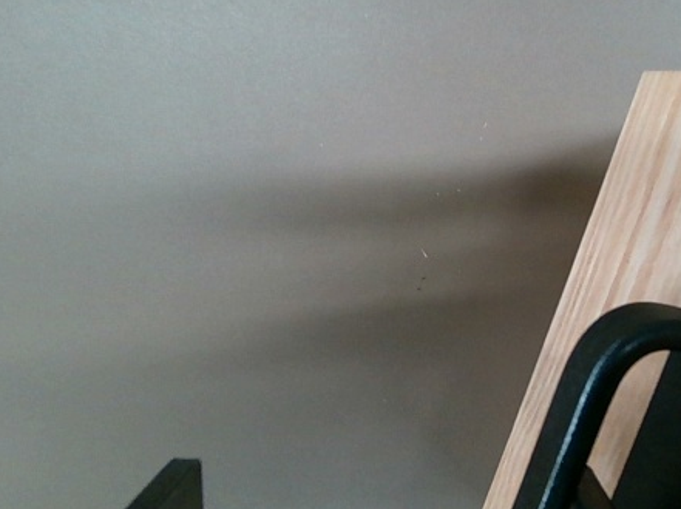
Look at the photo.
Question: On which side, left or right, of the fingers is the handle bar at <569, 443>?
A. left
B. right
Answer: B.

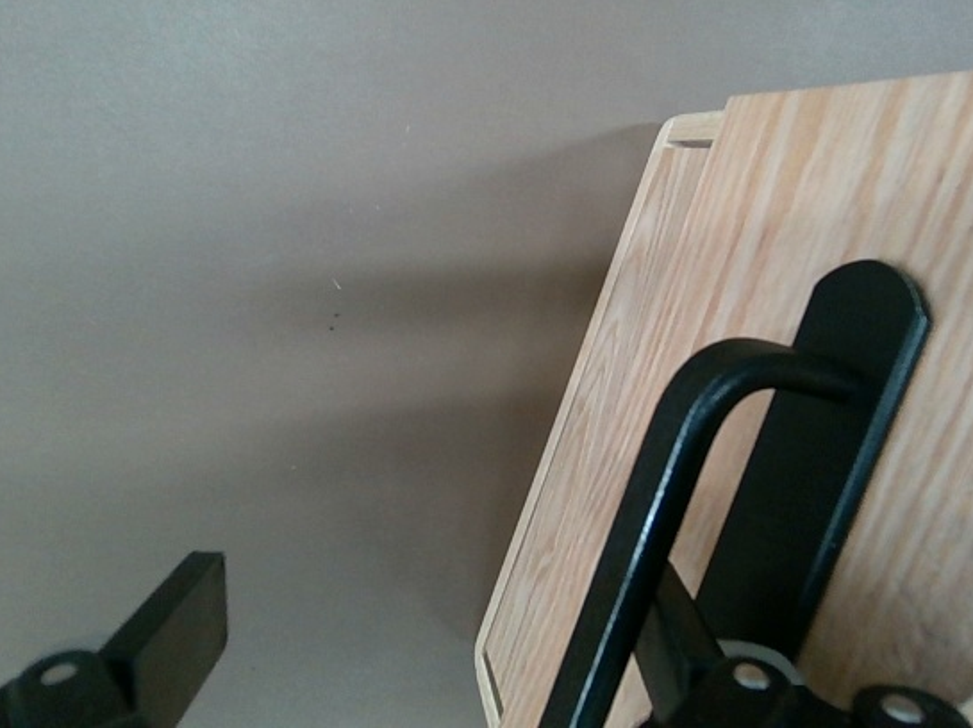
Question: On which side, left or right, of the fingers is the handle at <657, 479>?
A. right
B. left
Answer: A.

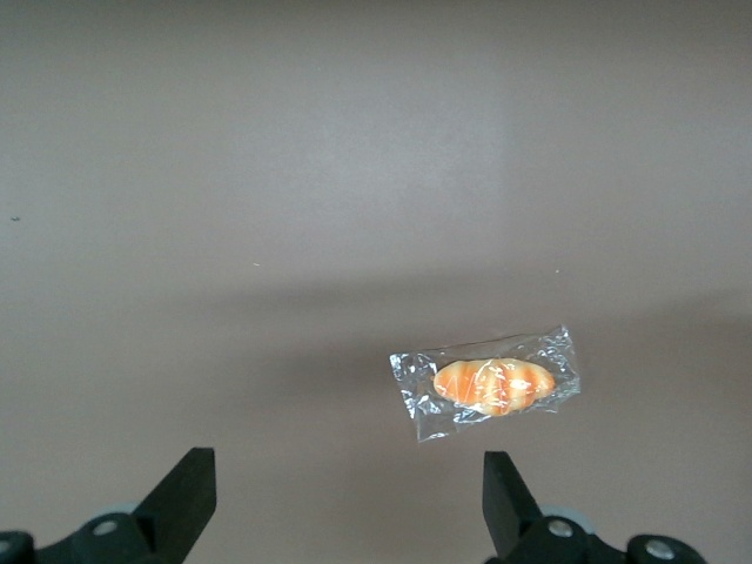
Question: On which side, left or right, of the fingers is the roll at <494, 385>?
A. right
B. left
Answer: A.

